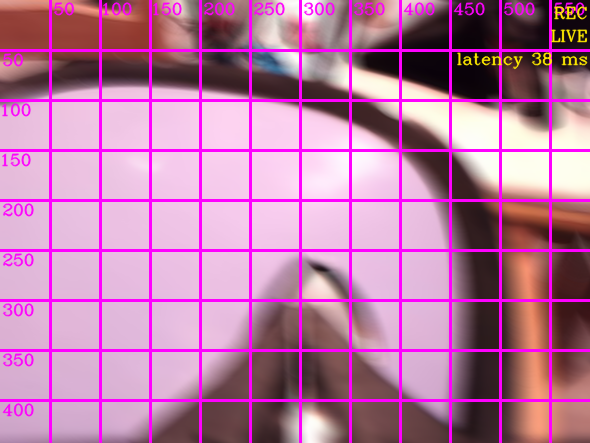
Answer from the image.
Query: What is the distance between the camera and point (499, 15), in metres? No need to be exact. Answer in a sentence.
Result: The estimated depth of point (499, 15) from the camera is 0.37 metres.
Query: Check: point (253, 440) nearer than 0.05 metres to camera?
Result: No.
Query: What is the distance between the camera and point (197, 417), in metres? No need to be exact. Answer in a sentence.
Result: In camera coordinates, point (197, 417) has a depth of 0.09 metres.
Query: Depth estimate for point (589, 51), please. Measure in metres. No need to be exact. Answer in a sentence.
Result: The camera sees point (589, 51) at a depth of 0.36 metres.
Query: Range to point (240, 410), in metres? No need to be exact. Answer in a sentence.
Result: The distance between the lens and point (240, 410) is 0.09 metres.
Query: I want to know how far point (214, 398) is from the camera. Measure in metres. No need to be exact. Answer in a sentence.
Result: The estimated depth of point (214, 398) from the camera is 0.09 metres.
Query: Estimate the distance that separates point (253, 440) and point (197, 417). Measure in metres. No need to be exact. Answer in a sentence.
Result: The distance of point (253, 440) from point (197, 417) is about 0.01 metres.
